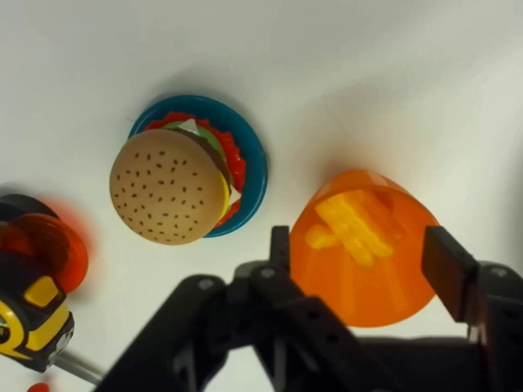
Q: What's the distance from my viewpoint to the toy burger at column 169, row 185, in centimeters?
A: approx. 21.3 cm
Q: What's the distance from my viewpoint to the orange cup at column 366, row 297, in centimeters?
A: approx. 22.0 cm
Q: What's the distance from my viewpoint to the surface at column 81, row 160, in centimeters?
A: approx. 29.1 cm
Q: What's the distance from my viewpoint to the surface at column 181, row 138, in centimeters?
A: approx. 21.7 cm
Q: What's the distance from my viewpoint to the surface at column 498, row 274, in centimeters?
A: approx. 11.8 cm
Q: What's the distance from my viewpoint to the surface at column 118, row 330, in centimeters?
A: approx. 34.3 cm
